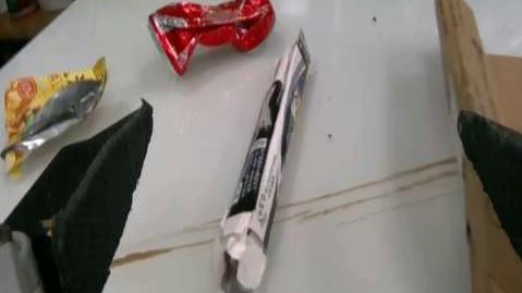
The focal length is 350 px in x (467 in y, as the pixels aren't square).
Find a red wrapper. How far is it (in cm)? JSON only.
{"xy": [240, 22], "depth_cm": 36.0}
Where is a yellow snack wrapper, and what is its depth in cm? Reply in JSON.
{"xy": [44, 106], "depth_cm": 29.8}
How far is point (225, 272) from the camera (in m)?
0.207
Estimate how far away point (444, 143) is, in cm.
27.3
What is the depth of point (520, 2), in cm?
39.0
